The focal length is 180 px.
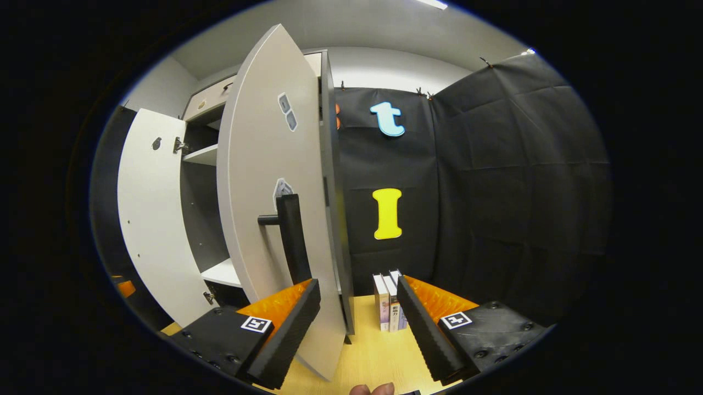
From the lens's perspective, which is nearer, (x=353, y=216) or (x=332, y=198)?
(x=332, y=198)

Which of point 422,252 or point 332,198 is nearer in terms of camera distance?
point 332,198

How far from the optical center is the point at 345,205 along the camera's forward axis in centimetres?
97.4

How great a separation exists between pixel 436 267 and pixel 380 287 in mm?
716

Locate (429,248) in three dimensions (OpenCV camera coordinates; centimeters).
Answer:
(50.7, 34.9, 105.1)

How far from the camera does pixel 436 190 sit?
1026 mm

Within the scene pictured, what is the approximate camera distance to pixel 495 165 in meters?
0.617

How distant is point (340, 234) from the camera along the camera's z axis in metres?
0.363

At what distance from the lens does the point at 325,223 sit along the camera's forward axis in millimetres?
336

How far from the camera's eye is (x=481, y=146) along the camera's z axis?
68.0 cm

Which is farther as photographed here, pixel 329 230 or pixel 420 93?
pixel 420 93

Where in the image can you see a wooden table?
[373, 351]

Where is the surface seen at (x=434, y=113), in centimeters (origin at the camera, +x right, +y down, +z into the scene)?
(56.6, -68.8, 97.8)

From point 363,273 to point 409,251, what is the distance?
1.085 feet

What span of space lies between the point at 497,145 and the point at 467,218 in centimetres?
47.4

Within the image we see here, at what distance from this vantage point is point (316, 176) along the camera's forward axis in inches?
11.90

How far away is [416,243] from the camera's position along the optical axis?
3.408ft

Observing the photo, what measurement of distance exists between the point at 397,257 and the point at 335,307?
794mm
